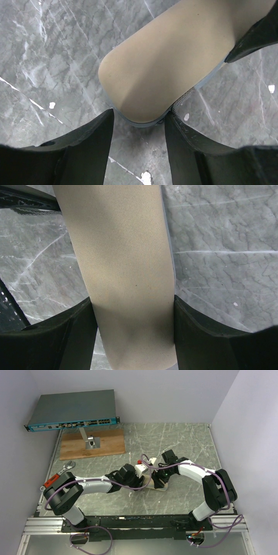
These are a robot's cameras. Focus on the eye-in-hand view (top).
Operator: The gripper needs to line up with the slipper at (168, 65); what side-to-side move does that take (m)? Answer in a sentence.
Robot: The left-right offset of the slipper at (168, 65) with respect to the end effector is 0.022m right.
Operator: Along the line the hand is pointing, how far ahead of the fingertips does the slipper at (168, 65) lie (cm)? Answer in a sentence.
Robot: The gripper's remaining advance to be level with the slipper at (168, 65) is 1.2cm.
